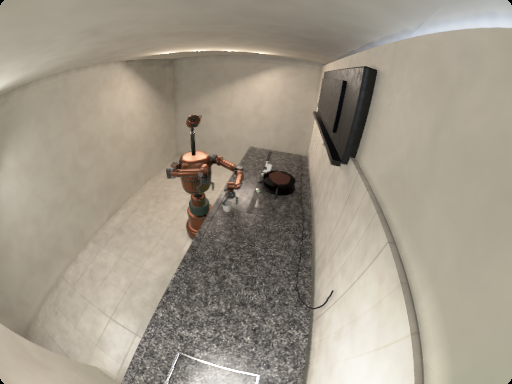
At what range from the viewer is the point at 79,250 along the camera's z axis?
2.130 meters

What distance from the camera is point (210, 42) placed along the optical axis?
1809 millimetres

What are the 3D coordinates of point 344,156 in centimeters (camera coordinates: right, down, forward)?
(61.3, -24.6, 121.0)

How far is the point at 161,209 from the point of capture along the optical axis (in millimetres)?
3264

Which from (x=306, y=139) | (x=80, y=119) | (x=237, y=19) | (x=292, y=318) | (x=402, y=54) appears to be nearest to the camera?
(x=402, y=54)

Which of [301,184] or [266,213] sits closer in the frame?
[266,213]

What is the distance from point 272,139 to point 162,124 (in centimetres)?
269.1

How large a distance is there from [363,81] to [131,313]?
318.2cm

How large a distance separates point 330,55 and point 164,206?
368.4 centimetres

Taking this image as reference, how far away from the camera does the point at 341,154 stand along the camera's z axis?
126.1 cm

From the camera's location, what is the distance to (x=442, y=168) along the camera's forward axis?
376 mm

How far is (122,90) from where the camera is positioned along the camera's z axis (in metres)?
2.510

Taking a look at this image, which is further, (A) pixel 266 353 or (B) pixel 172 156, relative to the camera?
(B) pixel 172 156

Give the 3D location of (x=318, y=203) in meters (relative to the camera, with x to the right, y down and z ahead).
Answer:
(0.686, 0.126, 2.018)

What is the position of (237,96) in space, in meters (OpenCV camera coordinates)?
(-0.416, -2.146, 3.914)

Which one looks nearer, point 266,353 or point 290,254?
point 266,353

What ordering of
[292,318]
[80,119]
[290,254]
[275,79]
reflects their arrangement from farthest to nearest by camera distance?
1. [275,79]
2. [80,119]
3. [290,254]
4. [292,318]

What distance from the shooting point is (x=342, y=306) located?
79.8 centimetres

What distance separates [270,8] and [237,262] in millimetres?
1815

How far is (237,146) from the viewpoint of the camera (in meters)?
4.634

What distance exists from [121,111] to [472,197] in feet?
13.505

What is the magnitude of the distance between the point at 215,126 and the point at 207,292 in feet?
13.089

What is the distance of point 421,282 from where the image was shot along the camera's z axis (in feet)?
1.227
